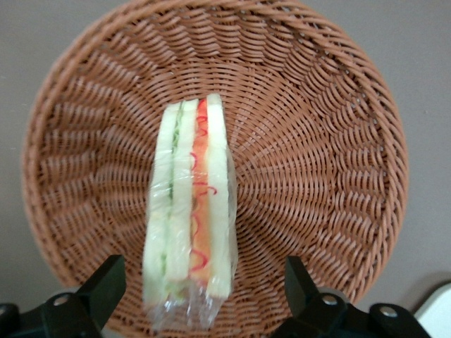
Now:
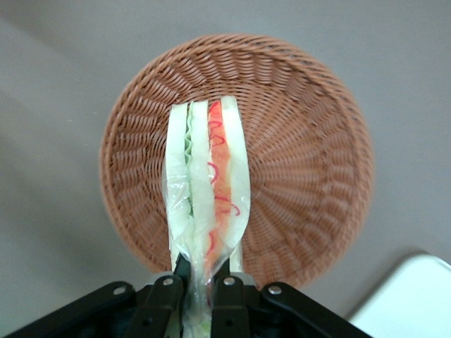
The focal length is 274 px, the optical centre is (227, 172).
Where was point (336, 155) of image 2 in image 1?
[351, 156]
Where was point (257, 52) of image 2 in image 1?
[246, 10]
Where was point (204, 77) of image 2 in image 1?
[173, 53]
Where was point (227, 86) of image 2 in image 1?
[206, 66]
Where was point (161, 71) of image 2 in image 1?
[109, 39]
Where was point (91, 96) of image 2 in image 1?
[17, 81]
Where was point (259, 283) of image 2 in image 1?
[254, 331]
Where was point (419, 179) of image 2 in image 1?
[449, 185]
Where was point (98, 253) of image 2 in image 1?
[33, 296]
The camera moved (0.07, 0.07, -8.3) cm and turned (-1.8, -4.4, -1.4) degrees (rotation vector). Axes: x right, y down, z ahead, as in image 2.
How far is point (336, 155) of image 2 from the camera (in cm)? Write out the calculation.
Same point in image 1: (351, 156)
Lens distortion: small
Corrected for the turn = (351, 156) rotated by (1.8, 4.4, 1.4) degrees = (378, 150)
Parallax in x = 378 - 336 = 42 px
Pixels from centre = 378 - 227 = 151 px
Depth = (focal length * move right - pixels from centre * move ahead) / parallax = (274 * 0.07 - 151 * (-8.3)) / 42 = (19.18 - (-1253.3)) / 42 = 1272.48 / 42 = 30.3 cm
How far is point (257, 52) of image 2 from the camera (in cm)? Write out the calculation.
Same point in image 1: (246, 10)
Lens distortion: small
Corrected for the turn = (246, 10) rotated by (1.8, 4.4, 1.4) degrees = (272, -3)
Parallax in y = -3 - 52 = -55 px
Pixels from centre = -3 - 172 = -175 px
Depth = (focal length * move down - pixels from centre * move ahead) / parallax = (274 * 0.07 - (-175) * (-8.3)) / (-55) = (19.18 - 1452.5) / (-55) = -1433.32 / (-55) = 26.1 cm
